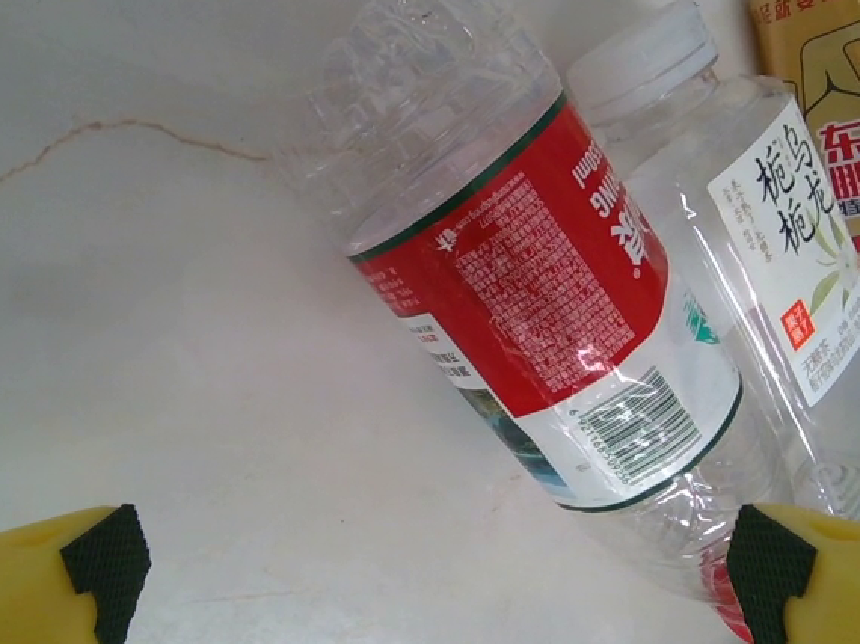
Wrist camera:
**Question:** If the white-labelled bottle at x=785, y=255 were pushed to the right in the image, would it end up nearer the photo's centre?
**Answer:** no

**Question:** Sweeping across the picture rightward, which of the white-labelled bottle at x=785, y=255 or the red-labelled bottle at x=543, y=302 gets touched last?
**Answer:** the white-labelled bottle

